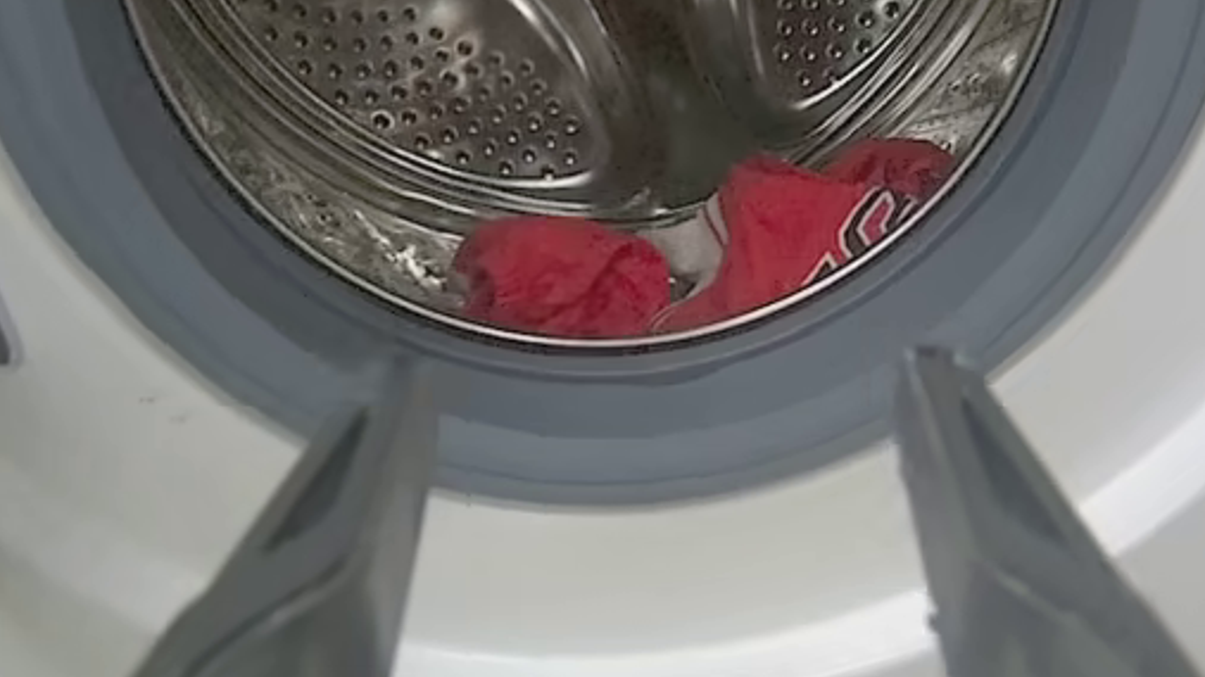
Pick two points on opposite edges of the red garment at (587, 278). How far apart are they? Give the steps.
Real size ~ 10.3 cm
Edges: (454, 269), (670, 284)
Size in the image = sqrt((670 - 454)**2 + (284 - 269)**2) = 217 px
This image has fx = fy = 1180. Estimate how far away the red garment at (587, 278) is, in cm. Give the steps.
Distance = focal length * real size / size in the image = 1180 * 10.3 / 217 = 56.0 cm
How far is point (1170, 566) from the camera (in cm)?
41.4
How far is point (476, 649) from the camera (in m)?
0.428
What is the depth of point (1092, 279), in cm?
37.5
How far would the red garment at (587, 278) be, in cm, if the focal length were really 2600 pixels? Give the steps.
Distance = focal length * real size / size in the image = 2600 * 10.3 / 217 = 123.4 cm
